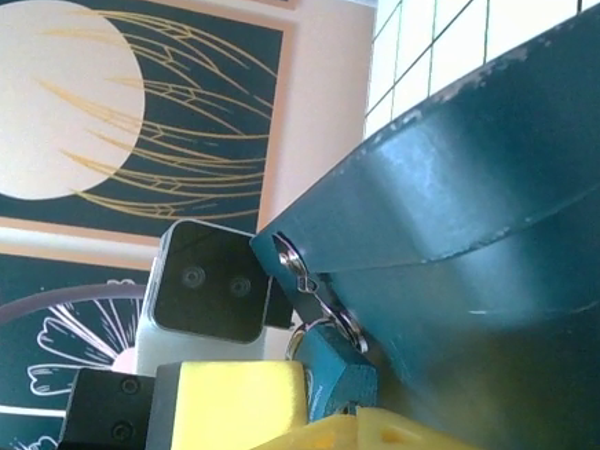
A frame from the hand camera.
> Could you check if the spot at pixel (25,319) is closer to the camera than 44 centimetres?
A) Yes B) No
B) No
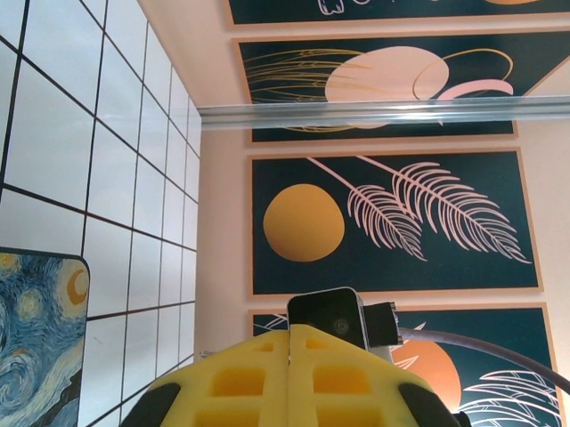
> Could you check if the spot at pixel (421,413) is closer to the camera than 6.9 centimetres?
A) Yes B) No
A) Yes
